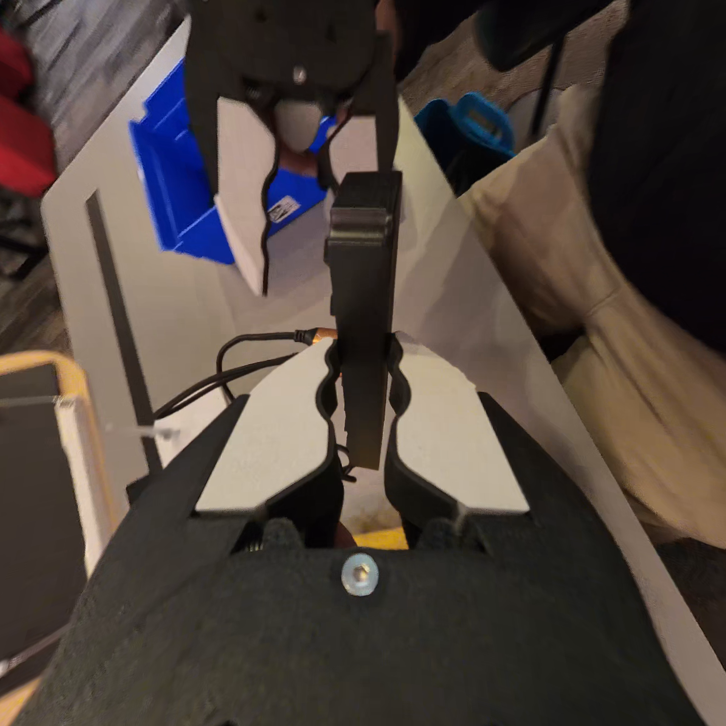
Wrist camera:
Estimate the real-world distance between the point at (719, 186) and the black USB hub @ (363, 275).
Around 23.6 cm.
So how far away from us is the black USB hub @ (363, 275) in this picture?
Roughly 9.9 cm from the viewpoint.
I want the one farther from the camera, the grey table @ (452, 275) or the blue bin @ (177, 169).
The blue bin is the more distant one.
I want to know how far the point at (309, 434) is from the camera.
7.9 cm or so.
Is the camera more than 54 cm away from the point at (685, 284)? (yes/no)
no
